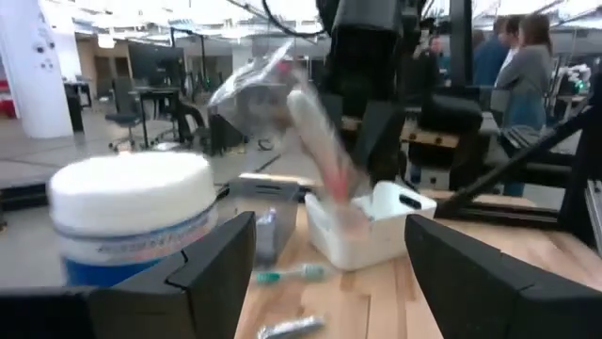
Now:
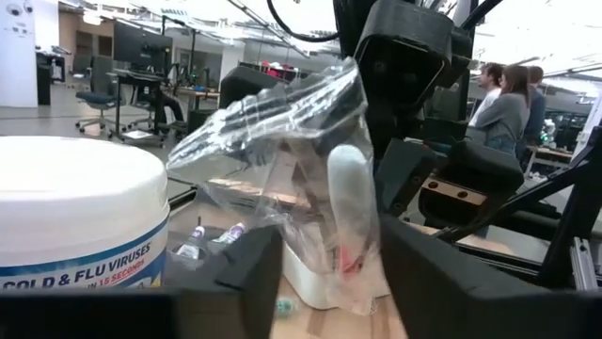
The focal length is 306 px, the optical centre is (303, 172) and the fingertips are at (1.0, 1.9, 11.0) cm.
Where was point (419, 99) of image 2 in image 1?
[388, 68]
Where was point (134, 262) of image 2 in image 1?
[199, 230]
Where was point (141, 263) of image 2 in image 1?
[200, 232]
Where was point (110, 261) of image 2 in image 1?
[177, 231]
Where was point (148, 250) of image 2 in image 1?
[206, 223]
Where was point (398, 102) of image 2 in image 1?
[370, 72]
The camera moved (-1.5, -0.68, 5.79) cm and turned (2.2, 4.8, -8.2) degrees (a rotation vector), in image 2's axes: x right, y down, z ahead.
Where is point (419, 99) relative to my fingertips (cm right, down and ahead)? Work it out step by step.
Match in image 1: (388, 68)
Lens distortion: small
Without the rotation = (388, 68) rotated by (-2.2, -4.8, 8.2) degrees = (373, 94)
Parallax in x = 373 - 419 = -46 px
Pixels from centre = 373 - 303 = 70 px
Depth = (focal length · move right - pixels from centre · move ahead) / parallax = (306 · (-1.5) - 70 · 5.79) / (-46) = (-459 - 405.3) / (-46) = -864.3 / (-46) = 18.8 cm
Right of the camera = (x - centre x) · depth / focal length = (419 - 303) · 18.8 / 306 = 7.1 cm
Down from the camera = (y - centre y) · depth / focal length = (99 - 172) · 18.8 / 306 = -4.5 cm
Offset = (right, down, depth) - fingertips = (7.1, -4.5, 18.8) - (1.0, 1.9, 11.0) = (6.1, -6.4, 7.8) cm
Between the fingers? no
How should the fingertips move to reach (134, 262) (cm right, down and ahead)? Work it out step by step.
Match in image 1: (199, 230)
Lens distortion: small
Without the rotation = (199, 230) rotated by (-2.2, -4.8, 8.2) degrees = (160, 226)
Parallax in y = 226 - 262 = -36 px
Pixels from centre = 226 - 172 = 54 px
Depth = (focal length · move down - pixels from centre · move ahead) / parallax = (306 · (-0.68) - 54 · 5.79) / (-36) = (-208.08 - 312.66) / (-36) = -520.74 / (-36) = 14.5 cm
Right of the camera = (x - centre x) · depth / focal length = (134 - 303) · 14.5 / 306 = -8.0 cm
Down from the camera = (y - centre y) · depth / focal length = (262 - 172) · 14.5 / 306 = 4.3 cm
Offset = (right, down, depth) - fingertips = (-8.0, 4.3, 14.5) - (1.0, 1.9, 11.0) = (-9.0, 2.4, 3.5) cm
Between the fingers? no
